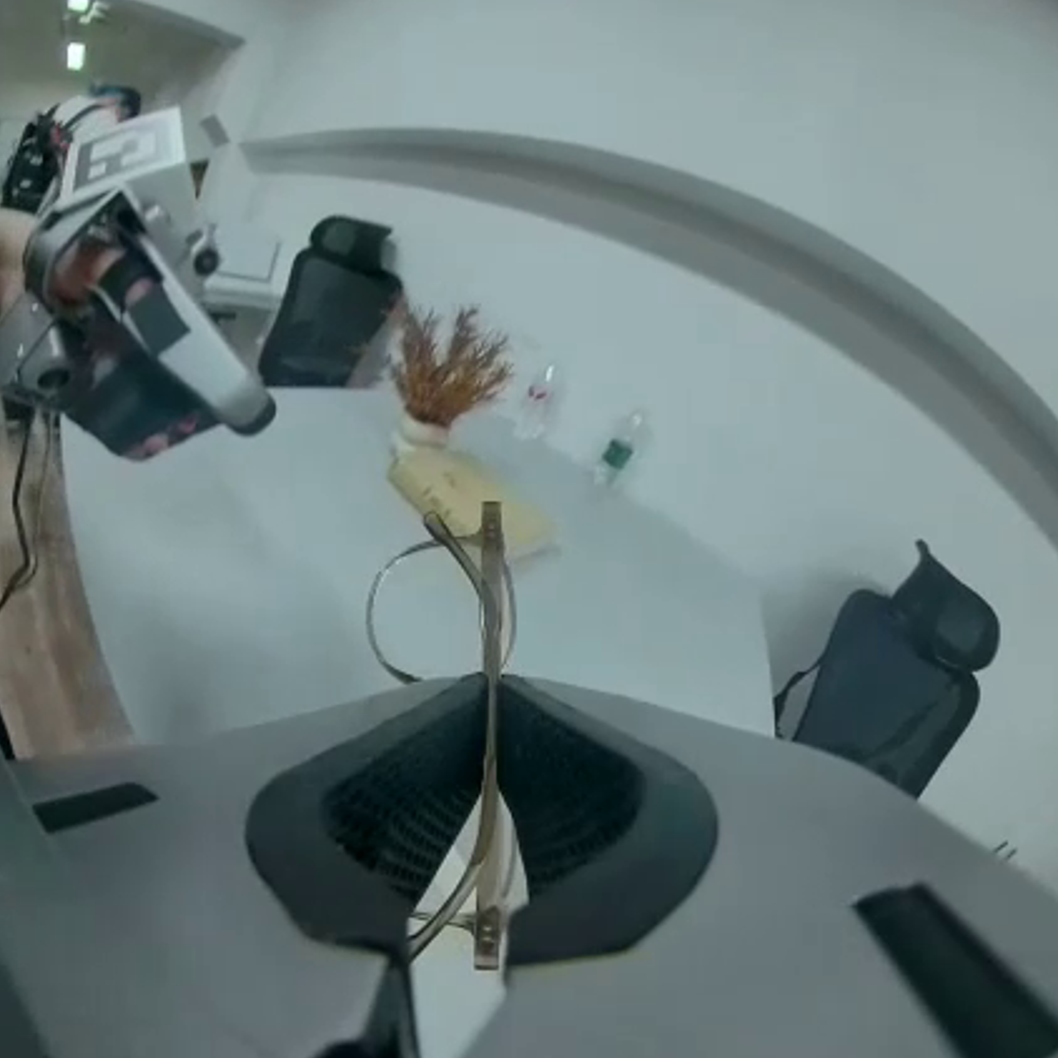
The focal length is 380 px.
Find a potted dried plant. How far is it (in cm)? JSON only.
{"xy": [442, 382], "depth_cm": 54.8}
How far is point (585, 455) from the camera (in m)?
1.021
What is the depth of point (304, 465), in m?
0.505
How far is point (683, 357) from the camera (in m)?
0.839
